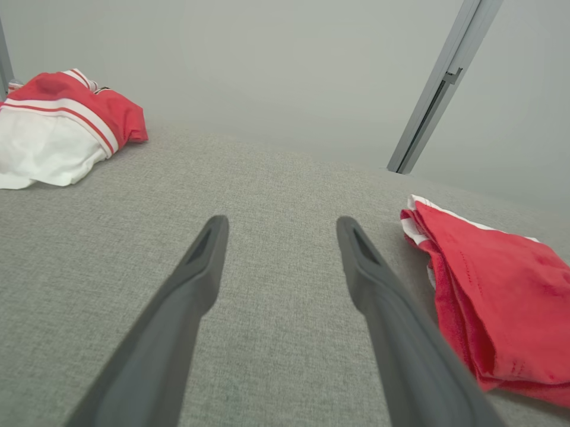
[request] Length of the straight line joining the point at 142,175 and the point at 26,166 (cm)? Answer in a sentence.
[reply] A string stretched from the point at 142,175 to the point at 26,166 would measure 9 cm.
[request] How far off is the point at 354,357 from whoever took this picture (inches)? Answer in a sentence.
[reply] The point at 354,357 appears at a camera distance of 7 in.
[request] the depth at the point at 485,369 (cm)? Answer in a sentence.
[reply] Relative to the camera, the point at 485,369 sits at a depth of 15 cm.
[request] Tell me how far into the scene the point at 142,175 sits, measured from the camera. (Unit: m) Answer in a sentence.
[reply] In camera coordinates, the point at 142,175 has a depth of 0.28 m.
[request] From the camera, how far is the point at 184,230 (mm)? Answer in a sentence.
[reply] Along the camera's viewing axis, the point at 184,230 is 233 mm out.
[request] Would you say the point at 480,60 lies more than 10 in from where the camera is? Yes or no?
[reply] yes
